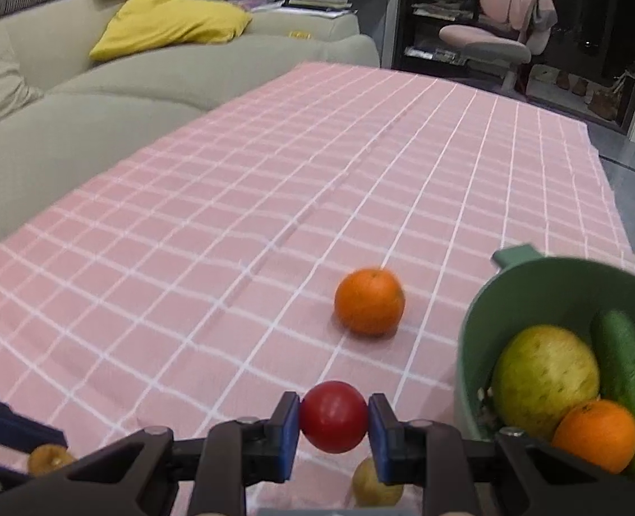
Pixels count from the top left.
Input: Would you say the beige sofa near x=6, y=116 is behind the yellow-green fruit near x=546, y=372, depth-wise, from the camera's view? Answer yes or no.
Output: Yes.
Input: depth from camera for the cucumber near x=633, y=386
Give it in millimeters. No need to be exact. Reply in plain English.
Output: The camera is 167 millimeters from the cucumber near x=633, y=386.
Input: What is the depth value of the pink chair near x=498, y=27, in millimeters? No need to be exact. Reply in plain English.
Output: Around 1910 millimeters.
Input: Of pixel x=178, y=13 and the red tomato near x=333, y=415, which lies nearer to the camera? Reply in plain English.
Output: The red tomato near x=333, y=415 is closest.
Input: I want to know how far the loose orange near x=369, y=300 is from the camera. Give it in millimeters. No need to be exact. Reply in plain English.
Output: Roughly 265 millimeters.
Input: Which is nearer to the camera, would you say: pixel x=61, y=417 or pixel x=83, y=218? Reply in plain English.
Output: pixel x=61, y=417
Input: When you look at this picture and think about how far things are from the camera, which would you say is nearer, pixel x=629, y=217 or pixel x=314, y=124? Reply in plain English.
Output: Looks like pixel x=314, y=124.
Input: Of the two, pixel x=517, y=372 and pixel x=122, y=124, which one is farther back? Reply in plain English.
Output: Pixel x=122, y=124 is deeper.
